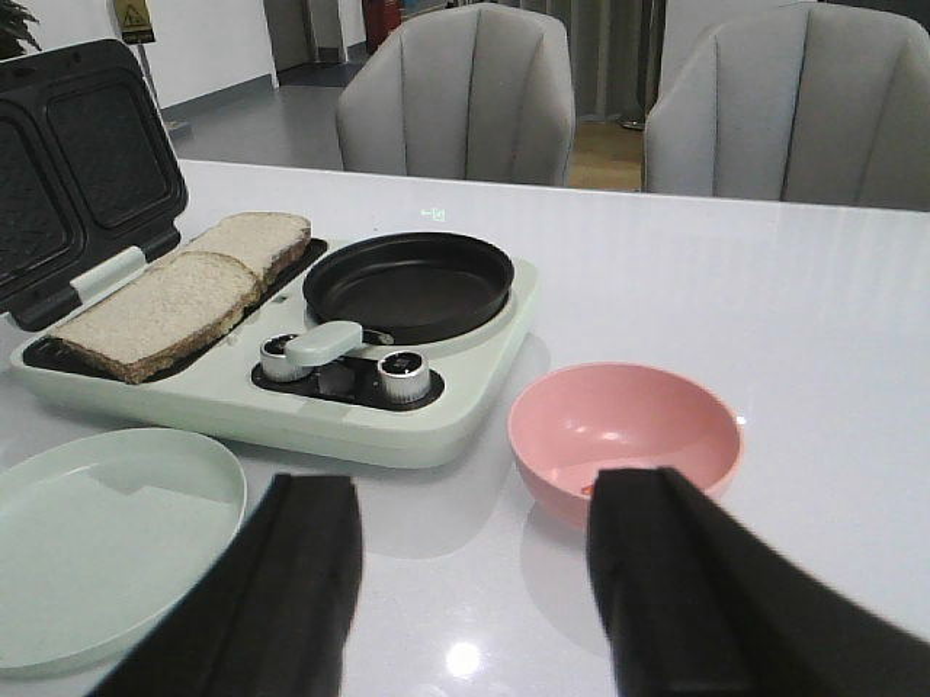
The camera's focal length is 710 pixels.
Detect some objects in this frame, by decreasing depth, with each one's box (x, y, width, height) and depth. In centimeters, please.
gray chair: [336, 4, 238, 182], 139.5 cm
gray chair: [644, 3, 286, 208], 121.8 cm
bread slice: [179, 212, 132, 76], 63.2 cm
black frying pan: [304, 232, 210, 112], 58.7 cm
bread slice: [49, 251, 213, 132], 53.8 cm
pink bowl: [509, 363, 232, 164], 45.9 cm
light green plate: [0, 428, 246, 249], 43.5 cm

